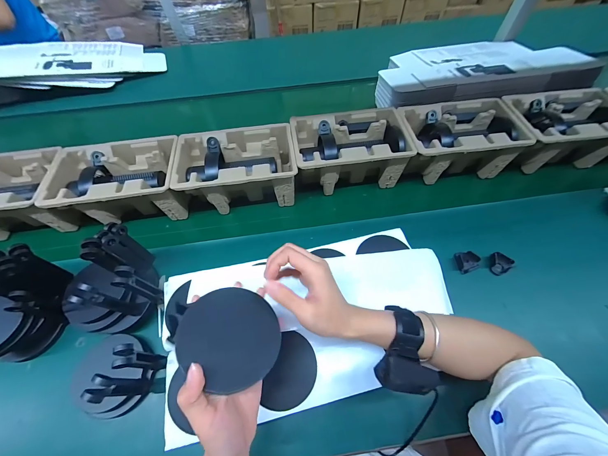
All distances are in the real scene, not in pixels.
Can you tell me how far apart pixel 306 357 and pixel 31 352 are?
1.407 ft

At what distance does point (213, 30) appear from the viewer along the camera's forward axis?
1.501 metres

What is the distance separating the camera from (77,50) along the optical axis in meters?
0.873

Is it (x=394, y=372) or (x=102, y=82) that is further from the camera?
(x=102, y=82)

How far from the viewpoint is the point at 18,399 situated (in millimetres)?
373

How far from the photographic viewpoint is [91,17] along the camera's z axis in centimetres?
142.2

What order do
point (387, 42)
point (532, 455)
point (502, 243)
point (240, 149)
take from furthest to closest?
point (387, 42), point (502, 243), point (240, 149), point (532, 455)

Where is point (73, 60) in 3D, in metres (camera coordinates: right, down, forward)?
(-0.731, -0.530, 0.813)

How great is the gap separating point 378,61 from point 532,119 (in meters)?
0.520

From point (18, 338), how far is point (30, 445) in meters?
0.143

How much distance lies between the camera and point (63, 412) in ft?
1.180

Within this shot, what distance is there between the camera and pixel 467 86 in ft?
1.920

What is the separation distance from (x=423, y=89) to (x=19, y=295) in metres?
0.820

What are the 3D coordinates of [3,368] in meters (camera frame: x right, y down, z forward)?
(-0.452, 0.212, 0.386)

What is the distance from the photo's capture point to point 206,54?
926 millimetres

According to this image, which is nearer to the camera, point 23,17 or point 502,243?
point 502,243

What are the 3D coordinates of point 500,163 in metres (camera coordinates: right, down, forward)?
(0.408, -0.135, 0.535)

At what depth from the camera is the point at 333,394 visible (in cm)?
33.0

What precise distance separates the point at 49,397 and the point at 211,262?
11.48 inches

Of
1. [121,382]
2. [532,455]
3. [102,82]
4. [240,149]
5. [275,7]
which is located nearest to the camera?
[532,455]

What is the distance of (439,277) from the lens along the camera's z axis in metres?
0.407

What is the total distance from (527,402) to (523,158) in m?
0.513
